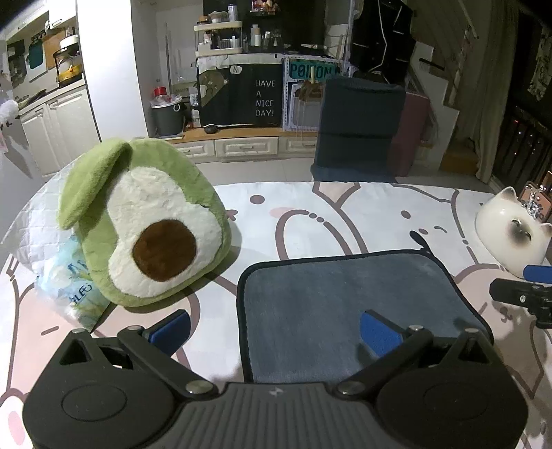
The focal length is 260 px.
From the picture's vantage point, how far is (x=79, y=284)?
0.724ft

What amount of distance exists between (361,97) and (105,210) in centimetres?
99.6

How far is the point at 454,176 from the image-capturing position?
2.08m

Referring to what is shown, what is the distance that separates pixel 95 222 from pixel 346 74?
6.031ft

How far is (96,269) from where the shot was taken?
0.22m

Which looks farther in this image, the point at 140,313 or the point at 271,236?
the point at 271,236

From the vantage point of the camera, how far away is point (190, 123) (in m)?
1.81

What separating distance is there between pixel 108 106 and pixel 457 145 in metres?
3.32

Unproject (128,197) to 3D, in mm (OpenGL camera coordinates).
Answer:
(-143, 54, -219)

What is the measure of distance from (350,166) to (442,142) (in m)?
1.55

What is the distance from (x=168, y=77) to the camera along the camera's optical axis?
162.8 centimetres

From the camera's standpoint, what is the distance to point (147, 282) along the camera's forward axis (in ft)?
0.79

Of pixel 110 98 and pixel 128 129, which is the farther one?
pixel 128 129

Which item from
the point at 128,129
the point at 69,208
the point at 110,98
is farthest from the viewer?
the point at 128,129

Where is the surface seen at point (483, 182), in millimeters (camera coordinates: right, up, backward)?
(2289, 764, -2056)

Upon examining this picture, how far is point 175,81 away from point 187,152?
0.69m

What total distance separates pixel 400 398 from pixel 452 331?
0.890 ft

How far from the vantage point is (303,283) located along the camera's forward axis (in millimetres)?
300

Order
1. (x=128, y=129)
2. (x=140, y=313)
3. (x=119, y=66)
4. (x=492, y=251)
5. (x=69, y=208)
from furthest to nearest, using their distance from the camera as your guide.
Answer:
(x=128, y=129) > (x=119, y=66) > (x=492, y=251) > (x=140, y=313) > (x=69, y=208)

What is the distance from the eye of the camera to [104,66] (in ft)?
3.68

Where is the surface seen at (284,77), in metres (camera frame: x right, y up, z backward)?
(0.065, 1.198, -1.475)

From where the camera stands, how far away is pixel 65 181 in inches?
8.06

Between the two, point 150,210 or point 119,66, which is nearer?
point 150,210
